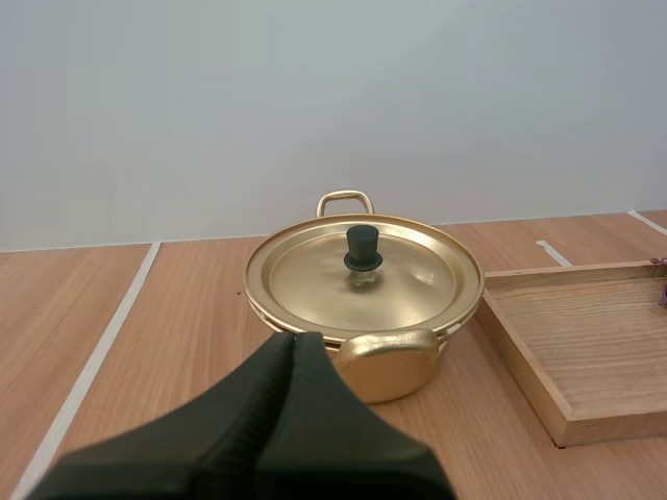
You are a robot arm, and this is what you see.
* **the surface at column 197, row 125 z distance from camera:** 42.0cm.
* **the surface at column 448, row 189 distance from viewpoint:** 49.1cm.
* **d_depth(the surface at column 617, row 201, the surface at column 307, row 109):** 10.3cm.
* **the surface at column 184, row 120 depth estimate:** 41.6cm.
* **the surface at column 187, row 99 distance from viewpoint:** 40.6cm.
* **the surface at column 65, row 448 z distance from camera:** 24.9cm.
